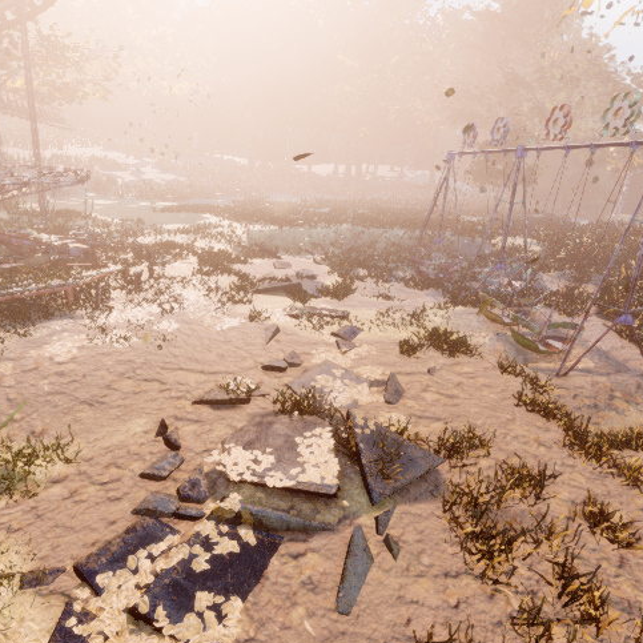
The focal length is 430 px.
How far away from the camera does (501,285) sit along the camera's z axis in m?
19.8

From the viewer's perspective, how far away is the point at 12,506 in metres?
6.26

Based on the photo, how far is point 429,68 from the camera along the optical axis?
62.5 metres

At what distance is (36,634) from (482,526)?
580 centimetres

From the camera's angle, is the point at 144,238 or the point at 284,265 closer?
the point at 284,265

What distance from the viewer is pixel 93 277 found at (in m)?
14.1

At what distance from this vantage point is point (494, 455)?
836cm

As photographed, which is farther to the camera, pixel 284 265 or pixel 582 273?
pixel 582 273

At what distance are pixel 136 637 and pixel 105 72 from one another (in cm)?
4190

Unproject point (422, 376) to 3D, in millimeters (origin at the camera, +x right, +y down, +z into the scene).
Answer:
(2575, 1347, 11228)

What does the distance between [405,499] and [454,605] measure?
170cm

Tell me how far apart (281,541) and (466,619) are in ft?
7.96

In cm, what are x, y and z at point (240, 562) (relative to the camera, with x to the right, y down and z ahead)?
(-106, 306, 571)

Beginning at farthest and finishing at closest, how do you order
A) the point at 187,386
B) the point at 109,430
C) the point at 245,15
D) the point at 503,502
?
the point at 245,15
the point at 187,386
the point at 109,430
the point at 503,502

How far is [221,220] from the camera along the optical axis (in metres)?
30.5

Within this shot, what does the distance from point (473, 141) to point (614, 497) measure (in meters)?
16.0

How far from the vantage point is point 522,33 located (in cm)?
4982

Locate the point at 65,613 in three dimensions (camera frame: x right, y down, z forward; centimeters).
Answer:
(-285, 321, 490)

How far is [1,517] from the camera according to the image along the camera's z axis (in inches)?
239

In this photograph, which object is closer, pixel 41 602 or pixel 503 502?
pixel 41 602

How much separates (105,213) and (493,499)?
102 ft

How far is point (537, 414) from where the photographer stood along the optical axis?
32.5 ft

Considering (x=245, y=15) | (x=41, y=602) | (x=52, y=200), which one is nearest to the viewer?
(x=41, y=602)
